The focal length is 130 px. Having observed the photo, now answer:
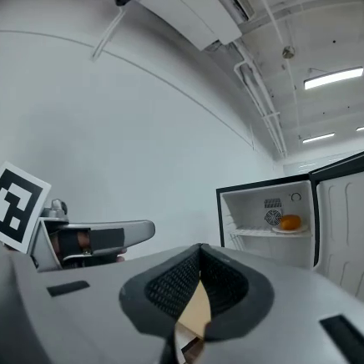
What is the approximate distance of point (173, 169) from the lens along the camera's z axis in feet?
2.592

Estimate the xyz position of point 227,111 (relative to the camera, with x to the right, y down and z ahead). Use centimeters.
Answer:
(59.9, -98.0, 152.0)

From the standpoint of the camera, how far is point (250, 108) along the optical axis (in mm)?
2438

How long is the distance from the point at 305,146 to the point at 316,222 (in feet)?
16.015

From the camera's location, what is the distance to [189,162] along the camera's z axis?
2.924 ft

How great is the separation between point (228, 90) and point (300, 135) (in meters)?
3.243

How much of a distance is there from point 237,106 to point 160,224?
2.239m

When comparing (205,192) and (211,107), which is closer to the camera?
(205,192)

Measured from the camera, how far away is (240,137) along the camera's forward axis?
1708 mm

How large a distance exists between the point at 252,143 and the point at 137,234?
247.7 centimetres

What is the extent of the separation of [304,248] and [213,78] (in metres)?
2.066

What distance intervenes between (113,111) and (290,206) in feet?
3.295

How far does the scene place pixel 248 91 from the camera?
4.806 ft

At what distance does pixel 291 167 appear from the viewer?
345.5cm

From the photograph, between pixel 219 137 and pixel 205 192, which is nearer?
pixel 205 192

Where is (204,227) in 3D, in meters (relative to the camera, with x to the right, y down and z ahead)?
(0.156, 0.335, 0.883)

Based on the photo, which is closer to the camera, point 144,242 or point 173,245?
point 144,242

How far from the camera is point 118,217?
1.769 ft

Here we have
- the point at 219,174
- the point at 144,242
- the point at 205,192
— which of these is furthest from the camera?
the point at 219,174

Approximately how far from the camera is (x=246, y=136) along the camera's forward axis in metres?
1.884

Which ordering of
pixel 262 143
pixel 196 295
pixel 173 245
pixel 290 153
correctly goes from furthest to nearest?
1. pixel 290 153
2. pixel 262 143
3. pixel 173 245
4. pixel 196 295

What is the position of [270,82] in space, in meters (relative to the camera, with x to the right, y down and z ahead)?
(1.777, -2.135, 1.813)

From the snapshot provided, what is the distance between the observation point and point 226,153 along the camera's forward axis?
128.5 centimetres
